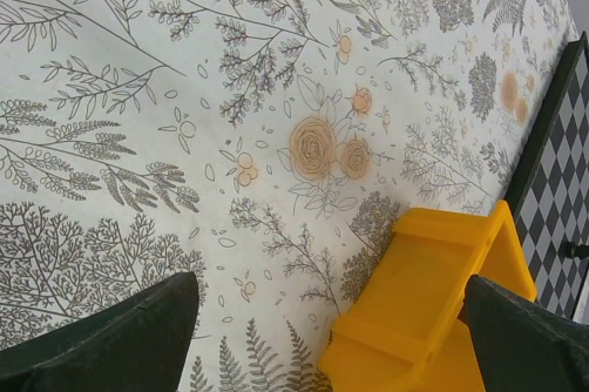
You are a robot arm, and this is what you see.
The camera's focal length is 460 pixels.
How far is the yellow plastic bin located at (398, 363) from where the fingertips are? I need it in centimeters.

around 14.6 cm

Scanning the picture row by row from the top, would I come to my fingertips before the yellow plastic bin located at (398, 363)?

yes

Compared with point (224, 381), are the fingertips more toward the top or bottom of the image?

top

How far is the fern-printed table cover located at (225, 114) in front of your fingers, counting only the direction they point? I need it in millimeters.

around 115 mm

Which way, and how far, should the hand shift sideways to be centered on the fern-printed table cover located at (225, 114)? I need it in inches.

2.2 in to the left

